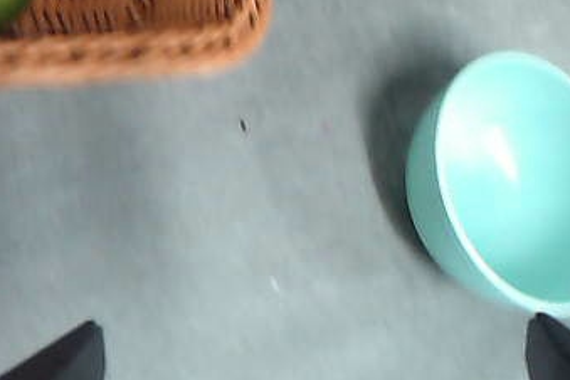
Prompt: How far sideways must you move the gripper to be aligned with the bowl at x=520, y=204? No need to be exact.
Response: Right: 106 mm.

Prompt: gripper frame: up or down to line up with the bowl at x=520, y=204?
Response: Down.

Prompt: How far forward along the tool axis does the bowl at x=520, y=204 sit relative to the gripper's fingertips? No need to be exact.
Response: 264 mm.

